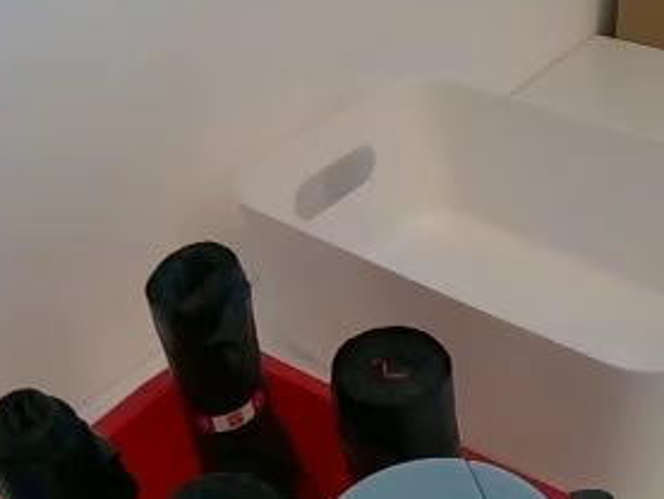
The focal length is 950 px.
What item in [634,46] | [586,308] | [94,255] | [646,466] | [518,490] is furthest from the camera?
[634,46]

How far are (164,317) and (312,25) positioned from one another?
1.020 ft

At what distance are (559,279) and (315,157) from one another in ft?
0.615

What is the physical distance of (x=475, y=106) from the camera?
64.9 centimetres

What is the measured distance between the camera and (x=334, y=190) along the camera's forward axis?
2.139ft

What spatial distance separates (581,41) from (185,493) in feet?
2.594

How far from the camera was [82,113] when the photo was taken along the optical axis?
0.537 meters

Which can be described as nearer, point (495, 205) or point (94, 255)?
point (94, 255)

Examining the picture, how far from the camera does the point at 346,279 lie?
525 mm

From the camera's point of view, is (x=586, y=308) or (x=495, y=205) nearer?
(x=586, y=308)

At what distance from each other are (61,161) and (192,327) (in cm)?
17.4

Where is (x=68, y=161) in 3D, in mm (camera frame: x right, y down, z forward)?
(-147, -49, 541)

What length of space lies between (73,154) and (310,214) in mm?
167

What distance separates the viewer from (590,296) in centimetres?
62.8

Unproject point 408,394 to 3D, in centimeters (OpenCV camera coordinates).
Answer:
(2.9, 5.4, 35.3)

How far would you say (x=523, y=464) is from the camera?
1.642ft

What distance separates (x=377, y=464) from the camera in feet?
1.203

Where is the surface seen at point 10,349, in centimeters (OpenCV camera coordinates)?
(-18.2, 5.6, 55.4)

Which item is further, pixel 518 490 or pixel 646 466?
pixel 646 466

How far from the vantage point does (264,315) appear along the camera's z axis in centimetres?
63.9

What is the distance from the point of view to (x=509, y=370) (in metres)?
0.464

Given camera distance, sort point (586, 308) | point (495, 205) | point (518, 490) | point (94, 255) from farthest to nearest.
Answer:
point (495, 205) → point (586, 308) → point (94, 255) → point (518, 490)

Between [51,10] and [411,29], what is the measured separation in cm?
32.7
